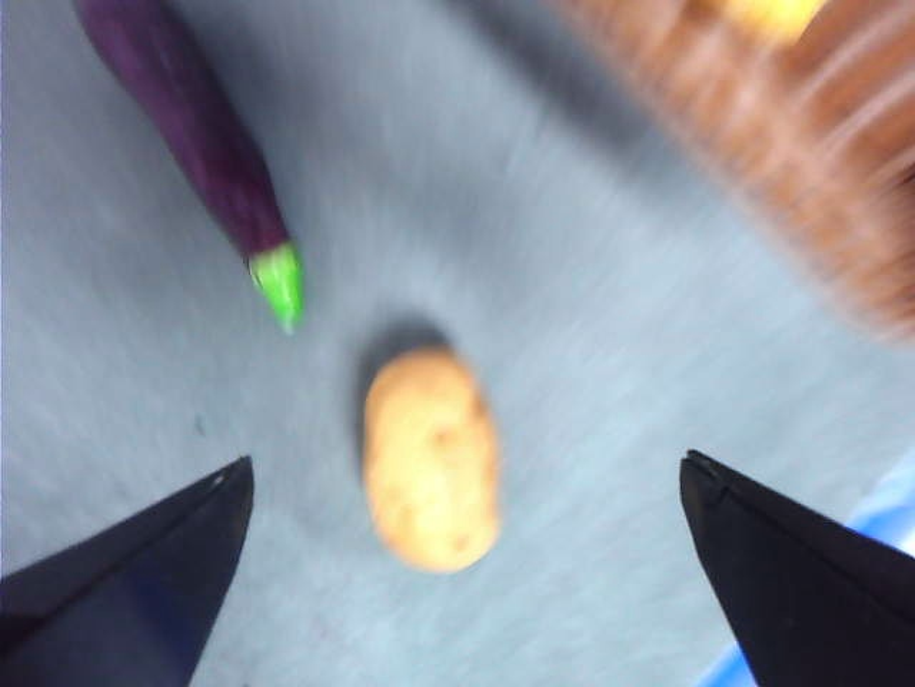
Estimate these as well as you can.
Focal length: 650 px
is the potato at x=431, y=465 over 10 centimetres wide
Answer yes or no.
no

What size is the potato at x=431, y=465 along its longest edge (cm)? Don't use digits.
nine centimetres

